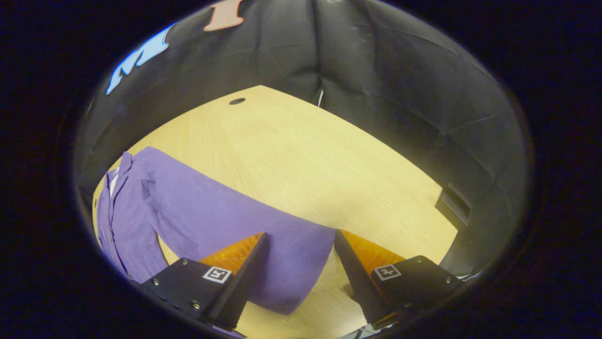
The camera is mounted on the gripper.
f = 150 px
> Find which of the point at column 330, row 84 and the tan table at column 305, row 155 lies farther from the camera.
The point at column 330, row 84.
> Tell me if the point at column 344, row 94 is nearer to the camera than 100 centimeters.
Yes.
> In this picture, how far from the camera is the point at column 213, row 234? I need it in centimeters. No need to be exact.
Approx. 14 centimeters.
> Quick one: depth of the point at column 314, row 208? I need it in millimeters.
Approx. 166 millimeters.
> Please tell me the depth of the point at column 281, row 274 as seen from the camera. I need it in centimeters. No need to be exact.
Approx. 12 centimeters.
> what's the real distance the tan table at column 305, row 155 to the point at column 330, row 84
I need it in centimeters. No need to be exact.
Approx. 50 centimeters.
